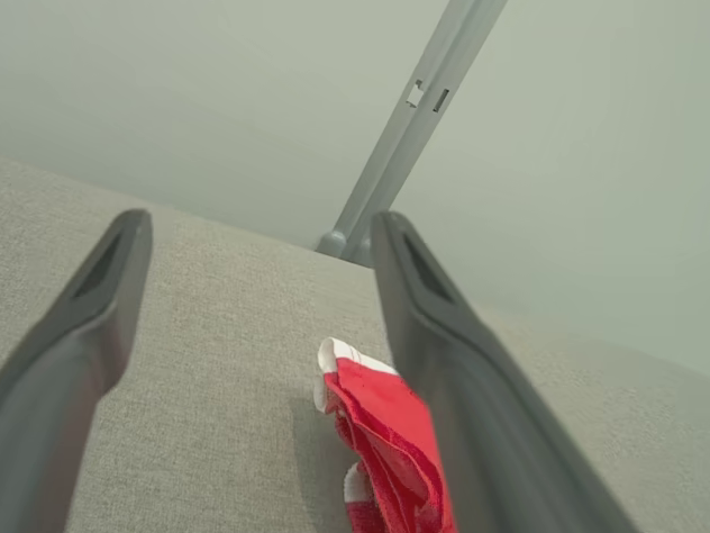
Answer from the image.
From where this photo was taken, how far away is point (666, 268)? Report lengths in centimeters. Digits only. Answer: 99.0
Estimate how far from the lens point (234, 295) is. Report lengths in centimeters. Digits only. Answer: 39.3
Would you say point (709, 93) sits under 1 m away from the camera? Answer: yes
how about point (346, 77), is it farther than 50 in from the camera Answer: no
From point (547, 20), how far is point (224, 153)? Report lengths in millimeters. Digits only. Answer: 451
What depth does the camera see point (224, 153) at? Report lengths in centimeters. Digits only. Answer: 72.4
